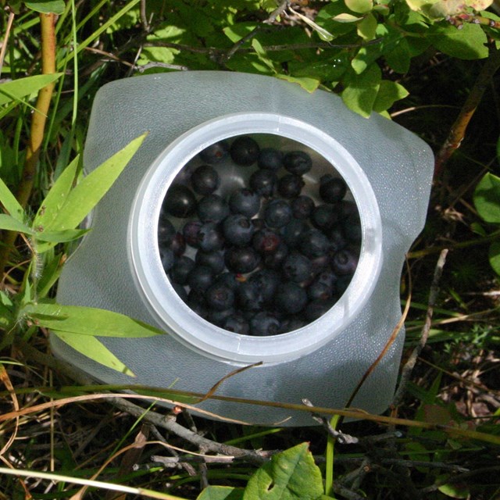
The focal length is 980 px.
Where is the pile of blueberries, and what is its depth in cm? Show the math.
Pixel: (258, 241)
Opposite edges: (161, 211), (355, 269)
Span in pixels = sqrt((355 - 161)^2 + (269 - 211)^2) = 202 px
Real span ≈ 8.6 cm
Distance from the camera = focal length * real span / span in pixels = 980 * 8.6 / 202 = 41.7 cm
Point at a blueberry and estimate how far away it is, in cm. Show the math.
Pixel: (241, 259)
Opposite edges: (224, 258), (259, 260)
Span in pixels = sqrt((259 - 224)^2 + (260 - 258)^2) = 35 px
Real span ≈ 1.5 cm
Distance from the camera = focal length * real span / span in pixels = 980 * 1.5 / 35 = 42.0 cm
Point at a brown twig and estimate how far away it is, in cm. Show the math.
Pixel: (425, 331)
Opposite edges: (395, 408), (447, 248)
Span in pixels = sqrt((447 - 395)^2 + (408 - 248)^2) = 168 px
Real span ≈ 6.8 cm
Distance from the camera = focal length * real span / span in pixels = 980 * 6.8 / 168 = 39.7 cm
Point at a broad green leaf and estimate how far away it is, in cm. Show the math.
Pixel: (89, 322)
Opposite edges: (22, 311), (164, 333)
Span in pixels = sqrt((164 - 22)^2 + (333 - 311)^2) = 144 px
Real span ≈ 5.1 cm
Distance from the camera = focal length * real span / span in pixels = 980 * 5.1 / 144 = 34.7 cm
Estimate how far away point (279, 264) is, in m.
0.420
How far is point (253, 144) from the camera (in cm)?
41.6
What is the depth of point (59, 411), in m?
0.417
